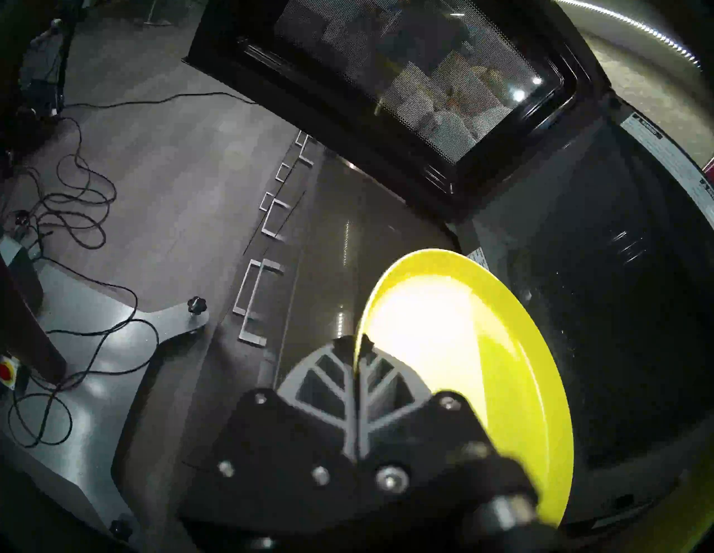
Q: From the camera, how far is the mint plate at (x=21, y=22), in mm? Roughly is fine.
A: mint plate not visible
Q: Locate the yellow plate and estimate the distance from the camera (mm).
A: (x=502, y=347), 207 millimeters
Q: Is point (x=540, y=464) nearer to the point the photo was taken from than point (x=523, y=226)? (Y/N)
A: Y
